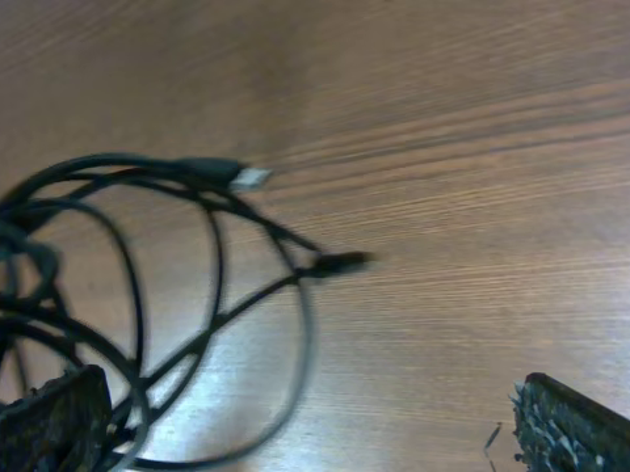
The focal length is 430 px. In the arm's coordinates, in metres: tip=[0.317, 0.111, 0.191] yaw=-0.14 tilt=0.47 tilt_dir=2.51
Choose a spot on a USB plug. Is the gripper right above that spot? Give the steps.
USB plug: pixel (246, 173)
Where the gripper would land: (447, 230)
Gap right in the picture ≈ -0.150 m
Gap up in the picture ≈ 0.031 m
Picture right, in the arm's axes = (cos(yaw), sin(yaw)) = (cos(-0.14), sin(-0.14)) = (0.990, -0.140)
Picture up, in the arm's axes = (-sin(yaw), cos(yaw)) = (0.140, 0.990)
Move = gap right × picture right + gap up × picture up = -0.150 × (0.990, -0.140) + 0.031 × (0.140, 0.990) = (-0.144, 0.052) m
Goal = tip + move = (0.317, 0.111) + (-0.144, 0.052) = (0.173, 0.163) m
Length of the move = √((-0.144)² + 0.052²) = 0.153 m
Lined up (within 0.02 m)? 0.153 ≥ 0.02, so no
